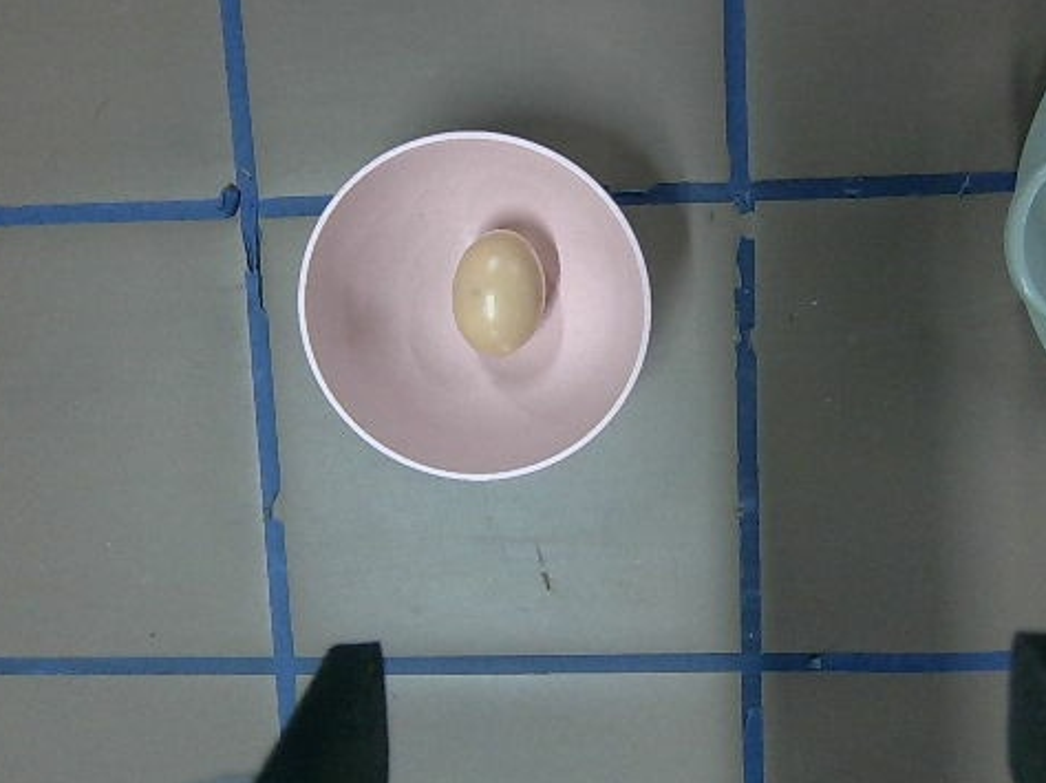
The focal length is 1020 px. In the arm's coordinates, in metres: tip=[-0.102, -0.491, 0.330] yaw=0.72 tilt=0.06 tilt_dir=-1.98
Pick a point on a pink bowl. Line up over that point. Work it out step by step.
Pink bowl: at (455, 411)
Going straight down, the gripper lands at: (676, 325)
Offset right in the picture ≈ -0.103 m
Offset up in the picture ≈ -0.035 m
Picture right, in the arm's axes = (cos(yaw), sin(yaw)) = (cos(0.72), sin(0.72)) = (0.752, 0.659)
Picture up, in the arm's axes = (-sin(yaw), cos(yaw)) = (-0.659, 0.752)
Move = offset right · picture right + offset up · picture up = -0.103 · (0.752, 0.659) + (-0.035) · (-0.659, 0.752) = (-0.054, -0.094) m
Target = tip + move = (-0.102, -0.491) + (-0.054, -0.094) = (-0.156, -0.585) m
Distance to move = √((-0.054)² + (-0.094)²) = 0.108 m
Already lined up (within 0.02 m)? 0.108 ≥ 0.02, so no
